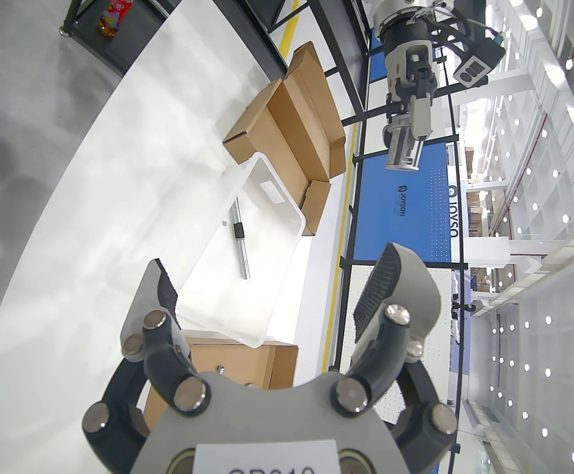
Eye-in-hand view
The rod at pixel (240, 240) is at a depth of 44.4 centimetres.
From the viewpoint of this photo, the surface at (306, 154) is 61.5 centimetres away.
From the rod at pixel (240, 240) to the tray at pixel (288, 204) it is 13.1 centimetres.
